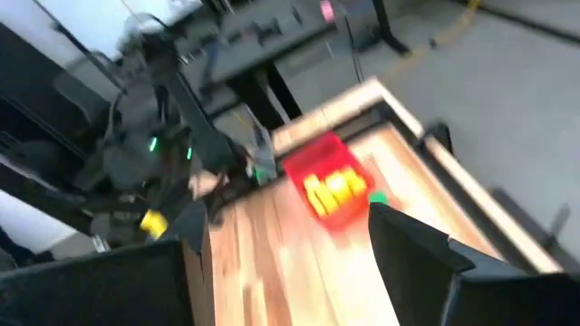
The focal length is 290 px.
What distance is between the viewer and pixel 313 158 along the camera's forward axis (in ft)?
2.113

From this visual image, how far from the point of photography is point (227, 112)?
1018 millimetres

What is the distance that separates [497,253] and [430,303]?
0.422 meters

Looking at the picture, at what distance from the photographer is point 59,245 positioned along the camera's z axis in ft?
9.150

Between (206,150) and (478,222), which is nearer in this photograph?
(478,222)

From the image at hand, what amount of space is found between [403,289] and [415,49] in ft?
8.149

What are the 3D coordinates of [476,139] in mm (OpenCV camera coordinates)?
(914, -122, 1481)

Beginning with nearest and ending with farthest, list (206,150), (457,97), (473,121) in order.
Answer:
(206,150) < (473,121) < (457,97)

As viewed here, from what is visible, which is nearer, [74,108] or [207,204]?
[207,204]

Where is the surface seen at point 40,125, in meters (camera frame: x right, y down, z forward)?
(-1.893, -0.280, 2.162)

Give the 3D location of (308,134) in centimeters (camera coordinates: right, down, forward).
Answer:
(3.4, -7.5, 76.6)

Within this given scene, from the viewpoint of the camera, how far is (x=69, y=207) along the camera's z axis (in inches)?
24.67

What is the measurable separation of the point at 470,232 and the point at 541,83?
5.170 ft

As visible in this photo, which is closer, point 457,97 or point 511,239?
point 511,239

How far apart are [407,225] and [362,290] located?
41.4 cm

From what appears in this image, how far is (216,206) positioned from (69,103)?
7.675ft

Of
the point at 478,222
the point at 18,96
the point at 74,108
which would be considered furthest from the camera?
the point at 74,108

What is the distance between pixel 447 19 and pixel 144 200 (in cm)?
262.3

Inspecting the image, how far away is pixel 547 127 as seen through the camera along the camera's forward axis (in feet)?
4.437

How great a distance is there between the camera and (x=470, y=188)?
466mm

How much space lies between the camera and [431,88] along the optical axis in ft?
6.107

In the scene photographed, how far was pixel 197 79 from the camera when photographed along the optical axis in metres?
1.246

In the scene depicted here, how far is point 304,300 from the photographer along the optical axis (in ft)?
1.583
